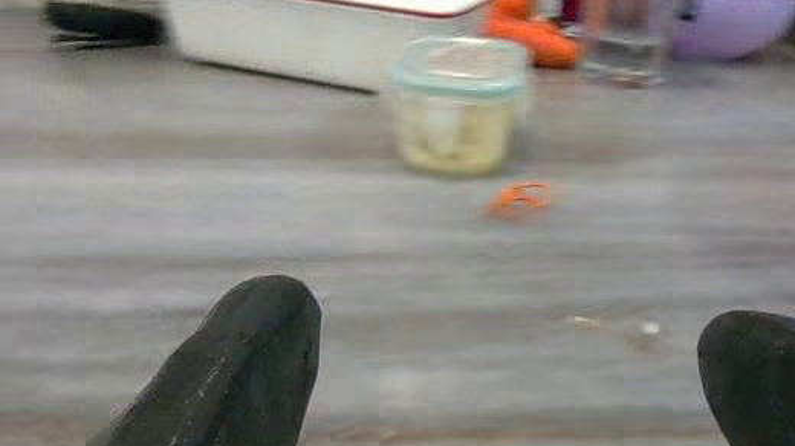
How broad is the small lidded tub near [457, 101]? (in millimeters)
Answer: ~65mm
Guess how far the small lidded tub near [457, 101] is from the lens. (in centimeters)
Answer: ~26.9cm
